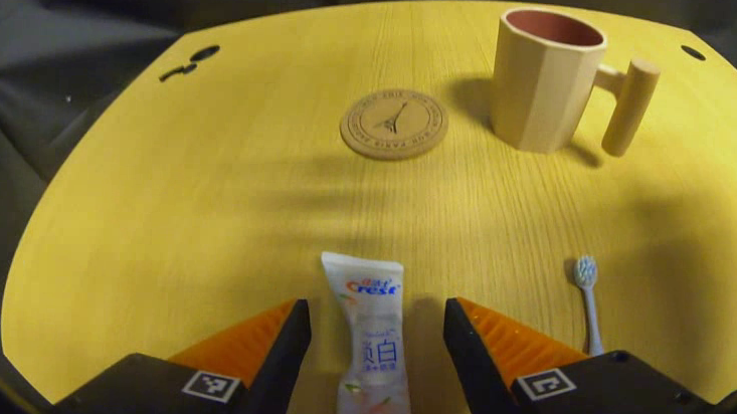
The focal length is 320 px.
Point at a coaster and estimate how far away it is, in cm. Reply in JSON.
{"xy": [397, 119], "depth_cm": 27.3}
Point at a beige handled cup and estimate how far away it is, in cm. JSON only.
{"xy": [549, 71], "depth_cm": 17.8}
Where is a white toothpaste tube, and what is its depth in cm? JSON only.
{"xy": [379, 284], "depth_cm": 16.6}
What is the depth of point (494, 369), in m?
0.08
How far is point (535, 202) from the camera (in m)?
0.20
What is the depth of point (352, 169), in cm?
24.5
